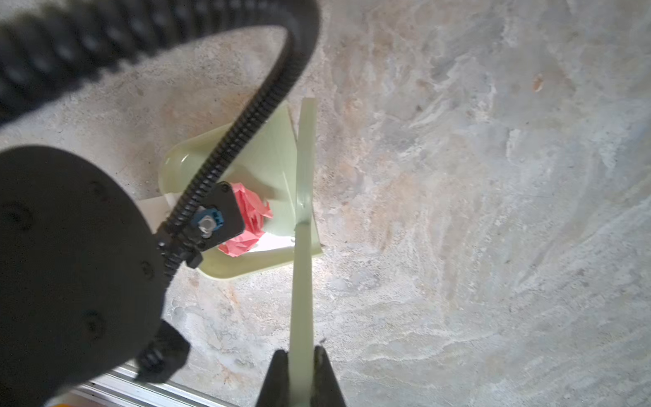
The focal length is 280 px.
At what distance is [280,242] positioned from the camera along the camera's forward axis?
267 mm

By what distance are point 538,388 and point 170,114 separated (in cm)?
44.8

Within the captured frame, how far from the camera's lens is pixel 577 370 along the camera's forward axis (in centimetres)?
31.4

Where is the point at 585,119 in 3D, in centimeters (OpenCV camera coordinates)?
(19.9, -6.1, 24.6)

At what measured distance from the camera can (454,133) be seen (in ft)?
0.803

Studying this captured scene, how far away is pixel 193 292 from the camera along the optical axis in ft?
0.916

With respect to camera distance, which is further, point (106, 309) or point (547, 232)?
point (547, 232)

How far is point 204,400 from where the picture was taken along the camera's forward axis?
0.319 meters

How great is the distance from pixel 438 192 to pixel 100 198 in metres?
0.245

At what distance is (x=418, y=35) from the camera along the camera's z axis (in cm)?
22.4

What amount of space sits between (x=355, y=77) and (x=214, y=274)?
207mm

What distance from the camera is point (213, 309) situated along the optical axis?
28.6cm

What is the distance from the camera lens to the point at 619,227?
27.2 centimetres

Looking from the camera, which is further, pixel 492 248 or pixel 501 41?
pixel 492 248

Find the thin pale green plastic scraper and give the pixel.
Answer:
(303, 240)

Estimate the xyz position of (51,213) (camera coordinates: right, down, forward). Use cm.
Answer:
(-6.5, 0.2, 5.9)

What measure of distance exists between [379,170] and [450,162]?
58mm

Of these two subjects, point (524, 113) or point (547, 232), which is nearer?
point (524, 113)
